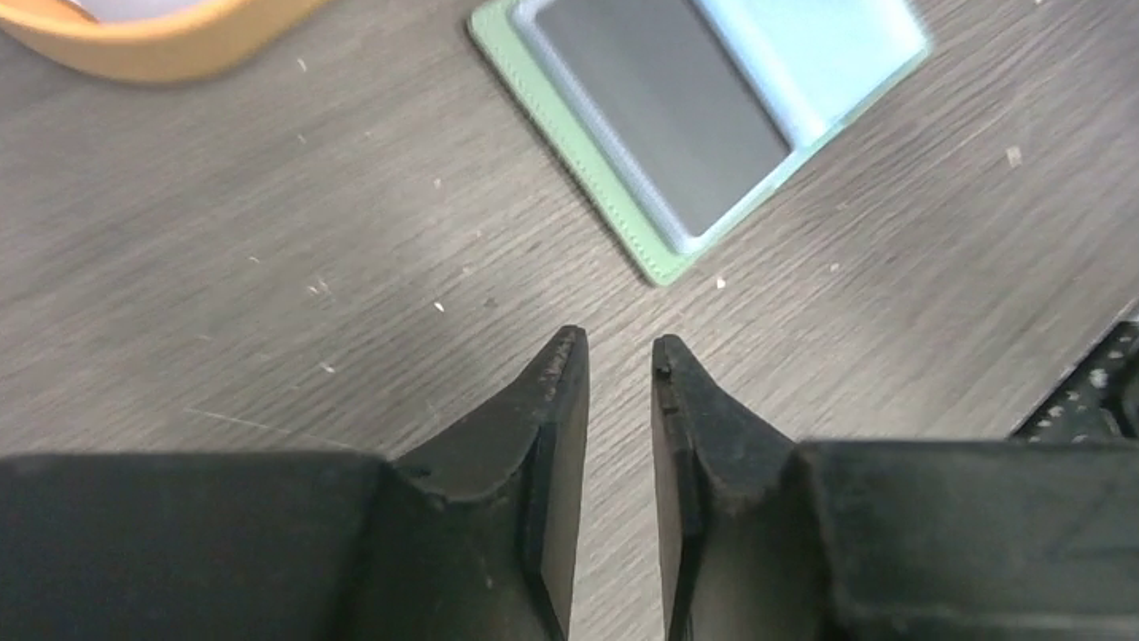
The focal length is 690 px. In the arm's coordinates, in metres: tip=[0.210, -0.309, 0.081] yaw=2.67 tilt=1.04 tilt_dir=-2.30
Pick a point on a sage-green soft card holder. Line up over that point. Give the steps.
Sage-green soft card holder: pixel (710, 37)
Spot straight below the gripper: (532, 345)
Gap right in the image ≈ 0.056 m
Gap up in the image ≈ 0.102 m
Image right, in the arm's axes = (cos(yaw), sin(yaw)) = (cos(2.67), sin(2.67)) = (-0.891, 0.454)
Image up, in the arm's axes = (-sin(yaw), cos(yaw)) = (-0.454, -0.891)
Move = gap right × image right + gap up × image up = 0.056 × (-0.891, 0.454) + 0.102 × (-0.454, -0.891) = (-0.096, -0.065) m
Target = tip + move = (0.210, -0.309) + (-0.096, -0.065) = (0.114, -0.374) m
Distance to move = √((-0.096)² + (-0.065)²) = 0.116 m
Already lined up (within 0.02 m)? 0.116 ≥ 0.02, so no
